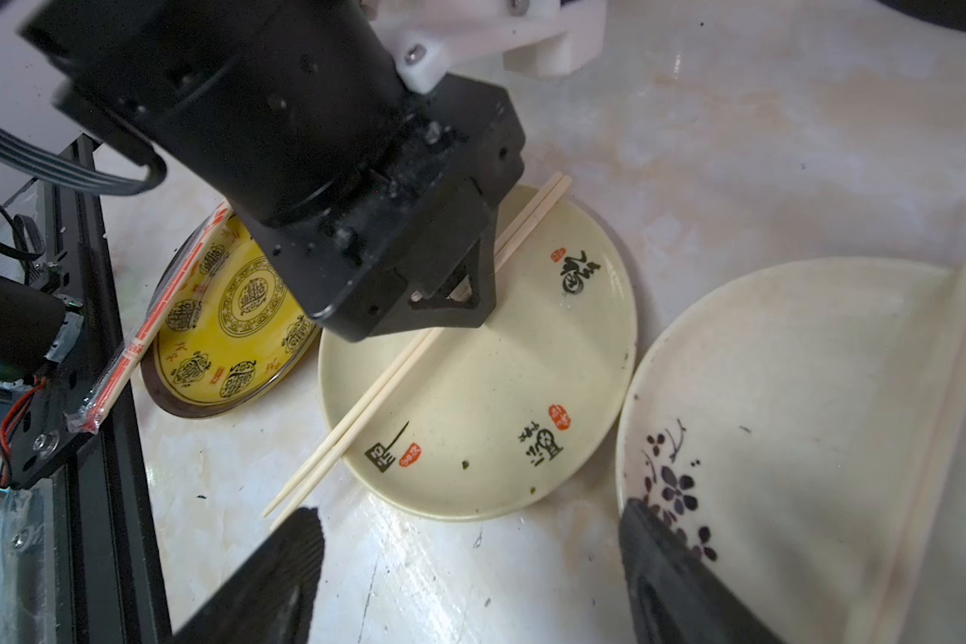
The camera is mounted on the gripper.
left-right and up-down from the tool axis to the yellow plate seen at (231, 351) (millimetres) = 149 to the left / 52 down
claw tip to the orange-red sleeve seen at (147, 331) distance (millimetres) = 259
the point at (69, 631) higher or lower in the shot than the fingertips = lower
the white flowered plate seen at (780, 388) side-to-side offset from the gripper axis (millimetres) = 114 to the right
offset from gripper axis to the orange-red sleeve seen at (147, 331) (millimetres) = 203 to the left / 43 down
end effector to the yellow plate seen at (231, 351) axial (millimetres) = 147
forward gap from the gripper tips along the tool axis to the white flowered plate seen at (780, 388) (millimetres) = 57
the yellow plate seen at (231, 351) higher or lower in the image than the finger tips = higher
